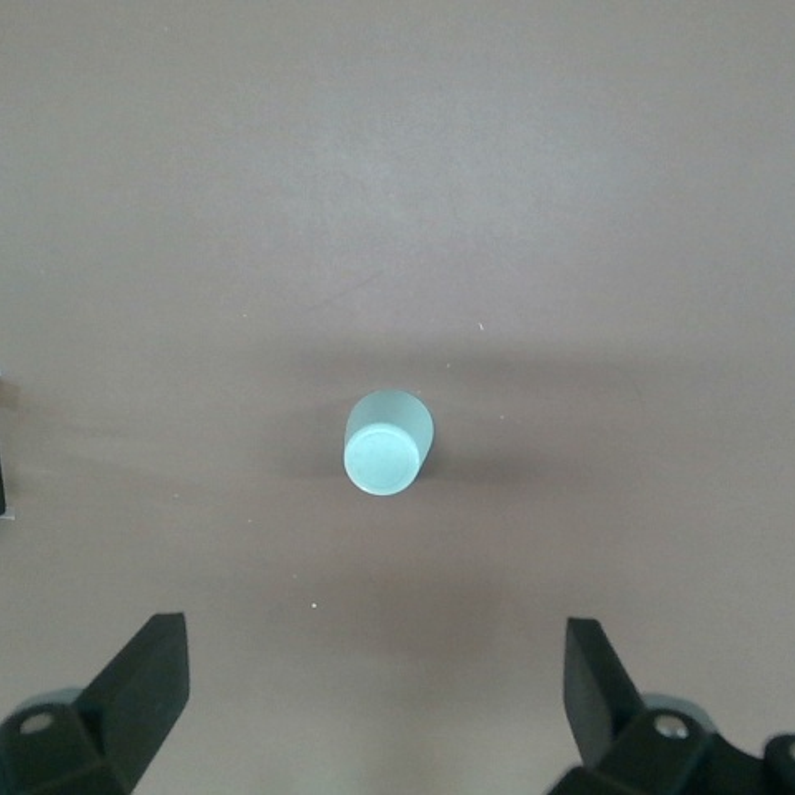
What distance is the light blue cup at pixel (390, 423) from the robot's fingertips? Around 31.9 centimetres, I'd say.
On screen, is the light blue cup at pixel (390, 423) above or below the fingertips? In the picture, the light blue cup at pixel (390, 423) is above the fingertips.
